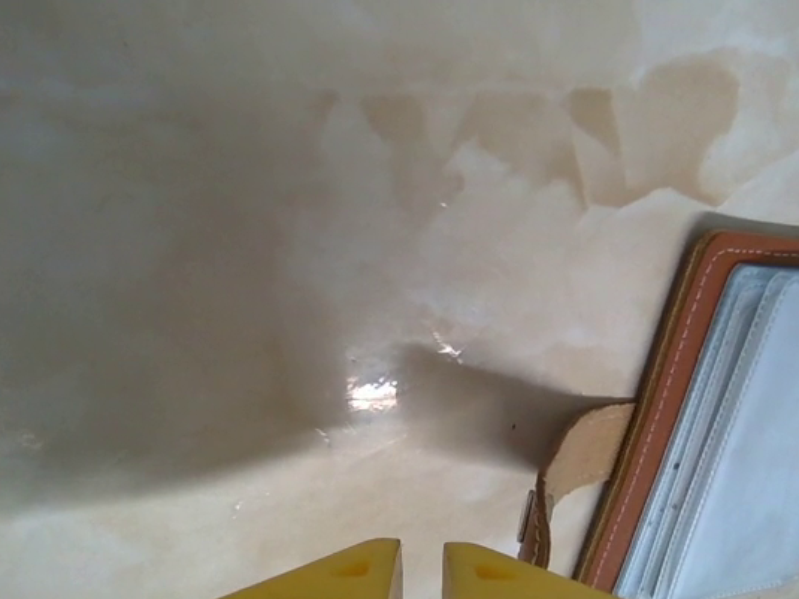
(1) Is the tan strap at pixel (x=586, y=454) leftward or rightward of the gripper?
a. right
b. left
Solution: a. right
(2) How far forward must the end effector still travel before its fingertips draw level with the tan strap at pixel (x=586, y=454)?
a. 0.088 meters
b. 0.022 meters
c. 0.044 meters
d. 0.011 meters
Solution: c. 0.044 meters
